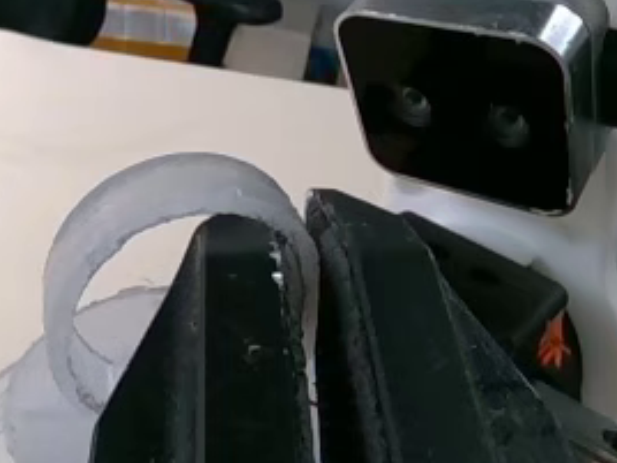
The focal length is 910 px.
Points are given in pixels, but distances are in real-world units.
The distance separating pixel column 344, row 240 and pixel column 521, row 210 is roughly 9.4 cm.
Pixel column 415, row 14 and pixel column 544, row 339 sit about 6.0 cm from each other.
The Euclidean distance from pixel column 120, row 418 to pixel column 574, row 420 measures 10.0 cm.
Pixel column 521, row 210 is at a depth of 17.3 cm.
